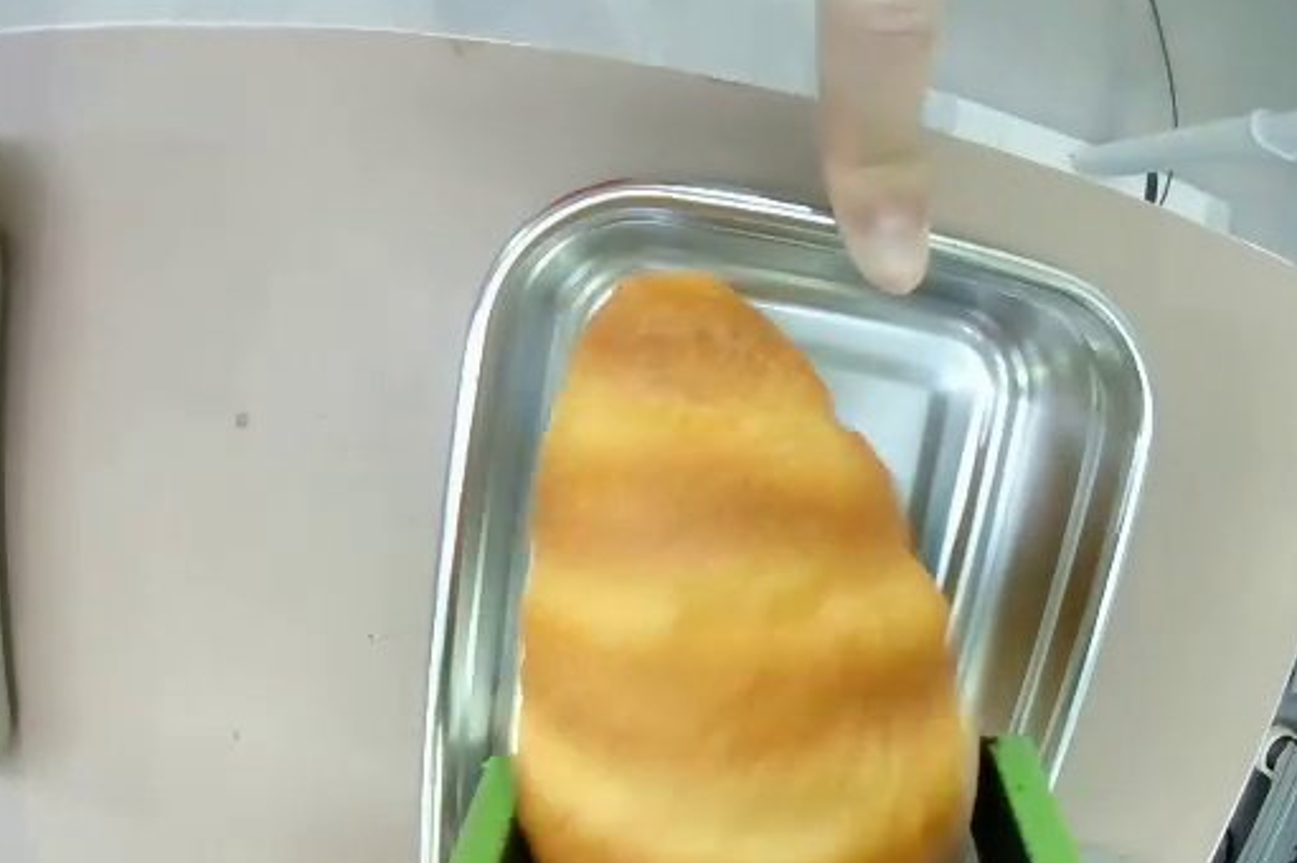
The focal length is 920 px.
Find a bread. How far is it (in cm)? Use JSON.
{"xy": [744, 760], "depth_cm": 10.2}
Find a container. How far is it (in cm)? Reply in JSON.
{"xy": [993, 384], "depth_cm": 21.1}
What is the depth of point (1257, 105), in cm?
103.3
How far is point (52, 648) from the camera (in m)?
0.212
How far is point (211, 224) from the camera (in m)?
0.188
